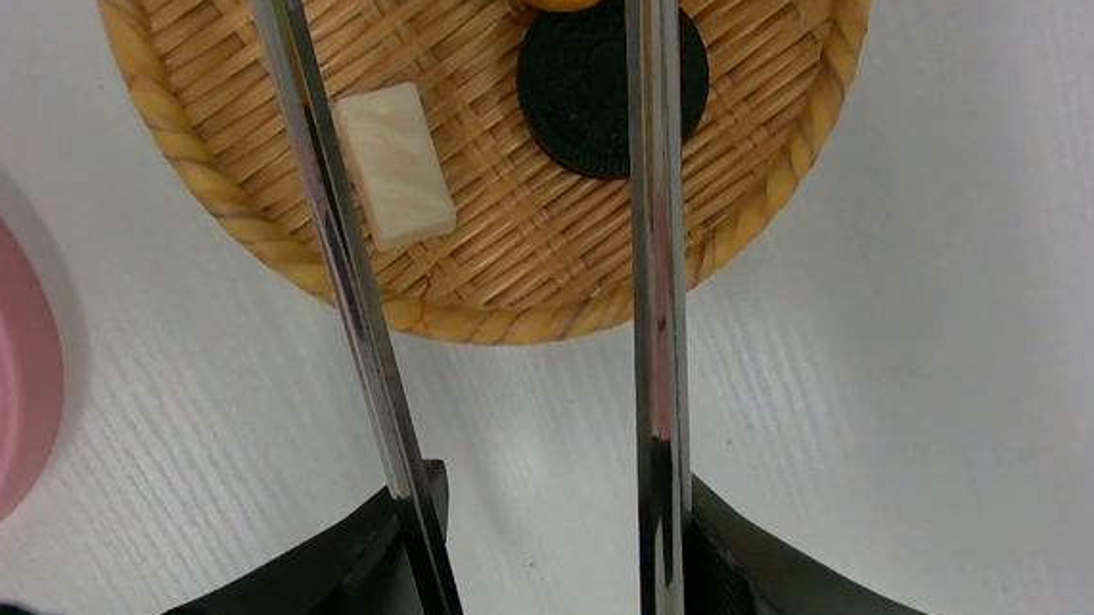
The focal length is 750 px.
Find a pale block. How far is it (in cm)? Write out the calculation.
Location: (382, 123)
Edge pixels: (372, 93), (419, 240)
Apparent size = sqrt((419 - 372)^2 + (240 - 93)^2) = 154 px
True size: about 3.5 cm
Depth = focal length * true size / apparent size = 750 * 3.5 / 154 = 17.0 cm
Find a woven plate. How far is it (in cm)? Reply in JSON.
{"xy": [535, 265], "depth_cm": 19.1}
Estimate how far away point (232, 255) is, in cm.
19.7
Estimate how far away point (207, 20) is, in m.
0.170
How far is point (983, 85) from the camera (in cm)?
20.8
